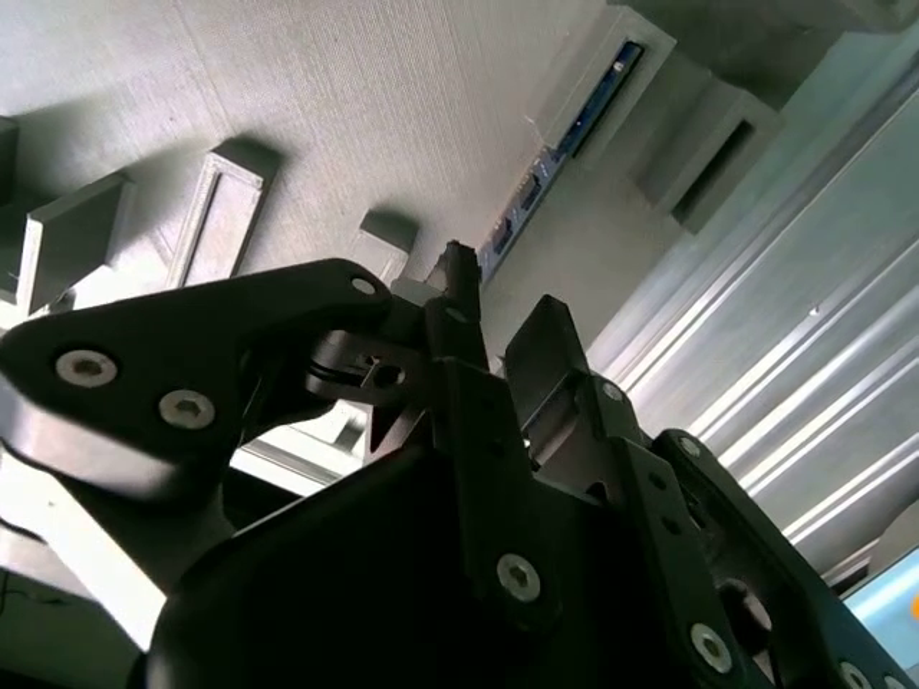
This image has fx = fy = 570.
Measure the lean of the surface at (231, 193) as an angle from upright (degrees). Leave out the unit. 84
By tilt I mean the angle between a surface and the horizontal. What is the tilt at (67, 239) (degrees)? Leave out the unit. 88
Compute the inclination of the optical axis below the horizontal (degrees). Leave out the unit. 58
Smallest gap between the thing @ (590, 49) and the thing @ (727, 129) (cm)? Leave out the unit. 2.0
